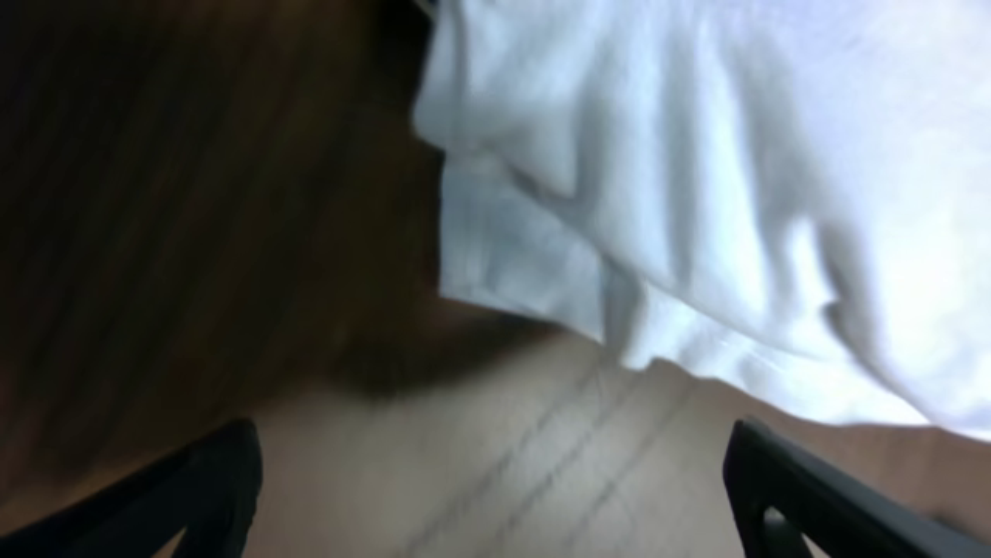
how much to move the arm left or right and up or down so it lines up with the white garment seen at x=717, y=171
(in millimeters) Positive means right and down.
(+41, -51)
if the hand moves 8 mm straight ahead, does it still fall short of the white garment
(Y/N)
Y
